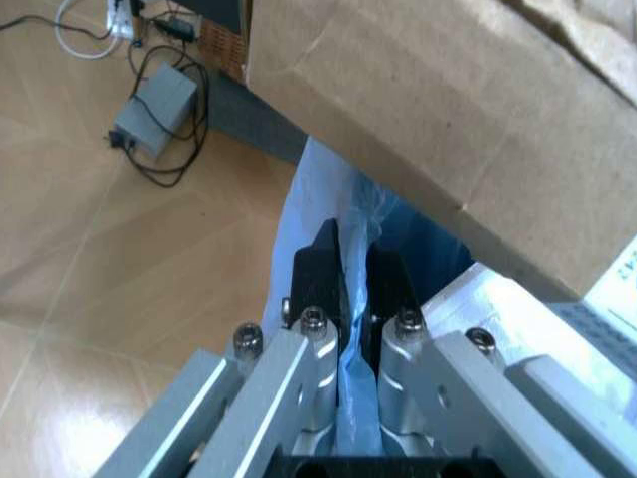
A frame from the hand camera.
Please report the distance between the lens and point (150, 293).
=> 827 mm.
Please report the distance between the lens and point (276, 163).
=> 1119 mm.
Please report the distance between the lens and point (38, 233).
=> 796 mm.
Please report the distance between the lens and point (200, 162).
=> 1028 mm.
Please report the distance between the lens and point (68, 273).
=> 784 mm.
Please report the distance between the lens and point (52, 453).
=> 648 mm.
